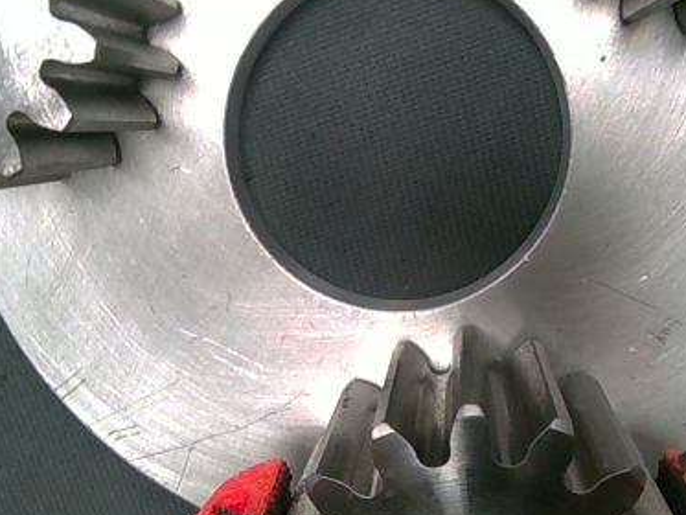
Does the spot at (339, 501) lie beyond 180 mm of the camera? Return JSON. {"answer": false}
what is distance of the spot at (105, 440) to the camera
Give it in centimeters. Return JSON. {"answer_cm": 12.1}
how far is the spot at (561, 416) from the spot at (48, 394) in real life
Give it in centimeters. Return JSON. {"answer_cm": 9.1}
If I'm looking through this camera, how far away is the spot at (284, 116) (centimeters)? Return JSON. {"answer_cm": 11.3}
